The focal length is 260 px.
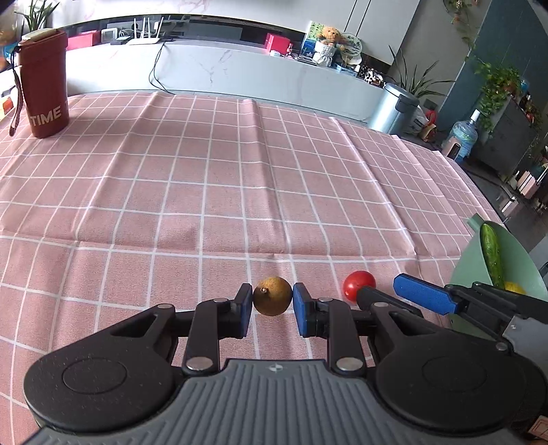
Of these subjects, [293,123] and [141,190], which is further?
[293,123]

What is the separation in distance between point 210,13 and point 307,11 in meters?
0.66

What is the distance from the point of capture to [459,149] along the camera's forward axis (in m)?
1.70

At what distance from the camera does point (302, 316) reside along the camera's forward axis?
107 mm

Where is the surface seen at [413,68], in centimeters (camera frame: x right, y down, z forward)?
(118.5, -136.7, 163.2)

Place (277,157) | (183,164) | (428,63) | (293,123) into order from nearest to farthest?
(183,164), (277,157), (293,123), (428,63)

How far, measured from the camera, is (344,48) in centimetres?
144.5

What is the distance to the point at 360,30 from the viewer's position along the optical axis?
138.4cm

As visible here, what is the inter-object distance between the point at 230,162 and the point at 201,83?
140.3 cm

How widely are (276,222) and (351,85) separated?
1698 mm

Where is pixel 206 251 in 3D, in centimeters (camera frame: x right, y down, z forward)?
(-5.8, 1.9, 20.7)

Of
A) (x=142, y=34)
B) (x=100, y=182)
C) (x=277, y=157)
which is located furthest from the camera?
(x=142, y=34)

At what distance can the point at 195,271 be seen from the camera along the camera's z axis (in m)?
0.19

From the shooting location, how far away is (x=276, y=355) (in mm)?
167

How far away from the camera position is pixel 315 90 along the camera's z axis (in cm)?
152.8

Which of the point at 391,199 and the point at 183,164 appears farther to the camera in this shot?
the point at 391,199

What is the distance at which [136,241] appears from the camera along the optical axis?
19.4 cm

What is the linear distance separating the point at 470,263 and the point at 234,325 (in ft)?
0.75

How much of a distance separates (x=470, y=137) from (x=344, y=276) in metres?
2.52

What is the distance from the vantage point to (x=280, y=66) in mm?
1367

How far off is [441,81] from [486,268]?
7.818ft

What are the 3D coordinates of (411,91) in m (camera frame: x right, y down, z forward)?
(1.078, -1.093, 1.607)

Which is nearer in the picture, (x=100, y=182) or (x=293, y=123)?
(x=100, y=182)
